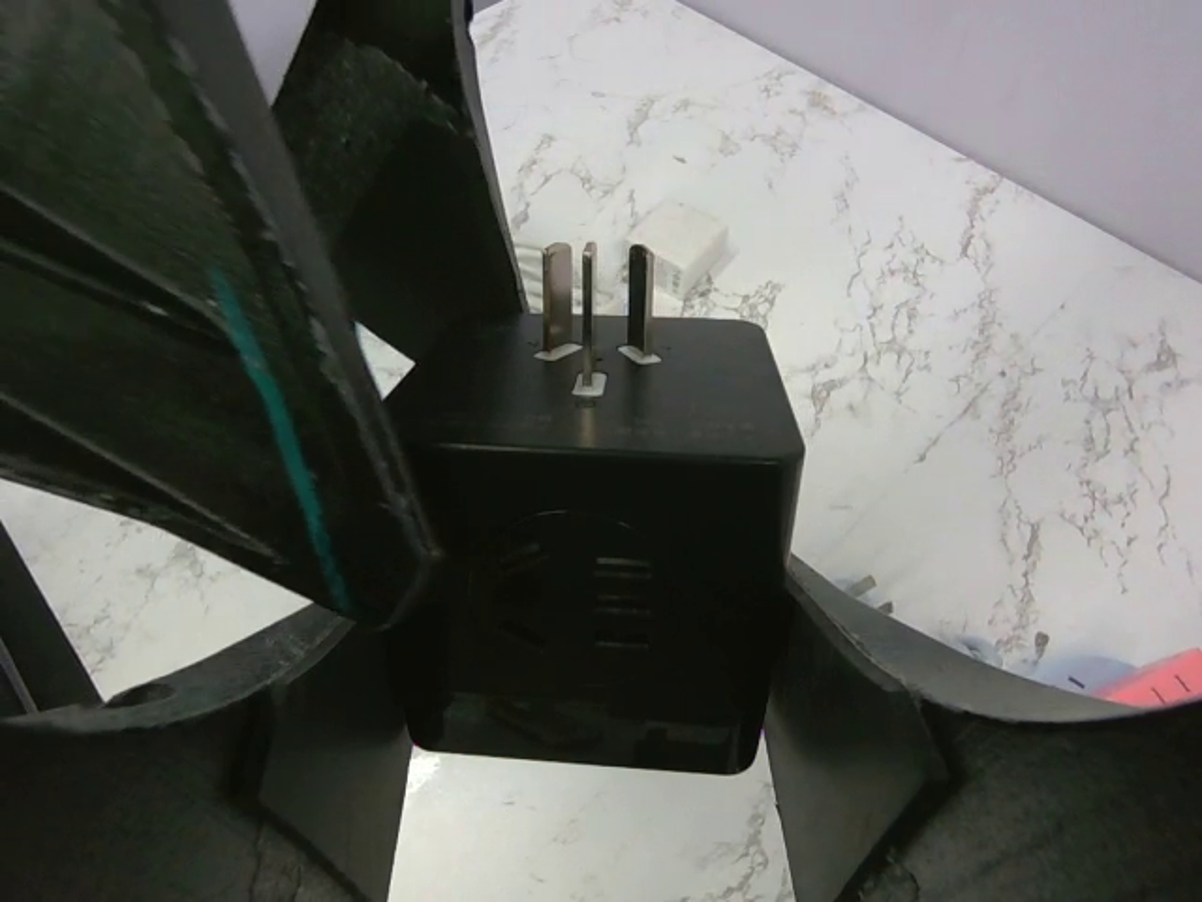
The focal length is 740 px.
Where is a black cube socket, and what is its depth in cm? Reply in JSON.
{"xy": [603, 619], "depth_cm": 10.5}
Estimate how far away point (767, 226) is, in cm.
55.5
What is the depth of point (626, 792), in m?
0.358
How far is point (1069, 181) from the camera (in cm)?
55.1
